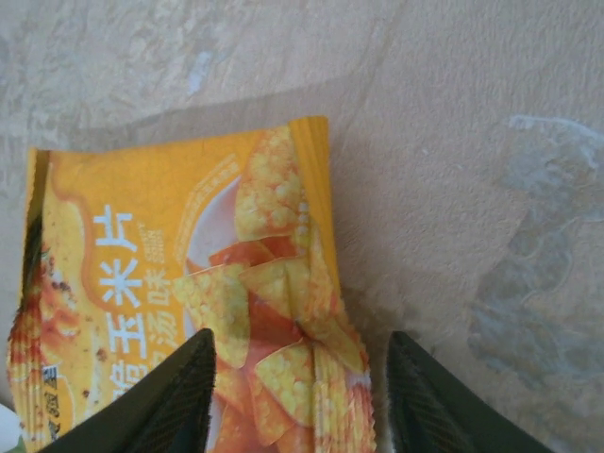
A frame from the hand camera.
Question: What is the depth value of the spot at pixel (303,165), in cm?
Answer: 9.0cm

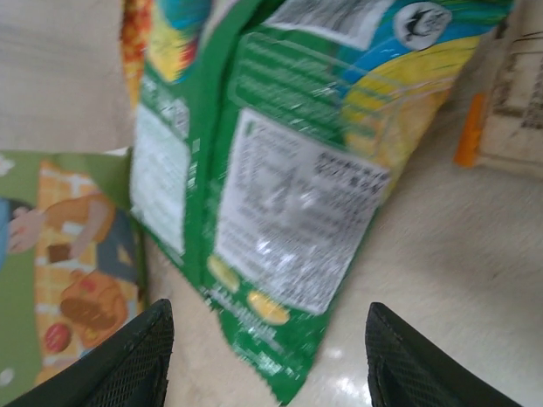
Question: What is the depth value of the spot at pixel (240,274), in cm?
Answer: 13.2cm

